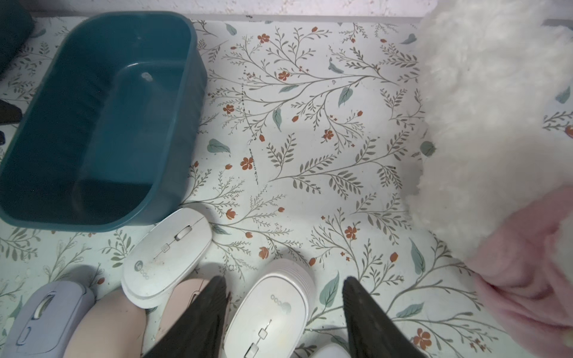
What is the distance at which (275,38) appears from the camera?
1.019 feet

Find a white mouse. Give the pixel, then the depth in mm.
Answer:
[269,312], 176 mm

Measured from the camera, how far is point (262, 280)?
0.606 feet

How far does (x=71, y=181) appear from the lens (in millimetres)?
246

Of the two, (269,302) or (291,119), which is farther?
(291,119)

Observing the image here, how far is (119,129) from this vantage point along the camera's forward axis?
10.75 inches

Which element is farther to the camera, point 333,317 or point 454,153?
point 333,317

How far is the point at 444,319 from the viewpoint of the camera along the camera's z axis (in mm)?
192

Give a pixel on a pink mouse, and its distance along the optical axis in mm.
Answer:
[185, 294], 188 mm

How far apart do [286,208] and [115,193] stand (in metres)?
0.212

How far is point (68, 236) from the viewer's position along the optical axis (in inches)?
9.31

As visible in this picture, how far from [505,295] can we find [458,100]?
13.9 centimetres

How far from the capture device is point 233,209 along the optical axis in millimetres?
235

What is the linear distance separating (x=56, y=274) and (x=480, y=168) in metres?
0.418

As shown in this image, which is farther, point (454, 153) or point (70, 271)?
point (70, 271)

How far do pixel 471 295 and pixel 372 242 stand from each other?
0.099 metres

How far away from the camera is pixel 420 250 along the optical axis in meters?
0.211

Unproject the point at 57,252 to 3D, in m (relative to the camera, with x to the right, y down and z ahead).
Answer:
(-0.262, 0.083, 0.231)

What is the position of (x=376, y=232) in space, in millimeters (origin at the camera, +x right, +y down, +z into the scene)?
(101, 58, 219)
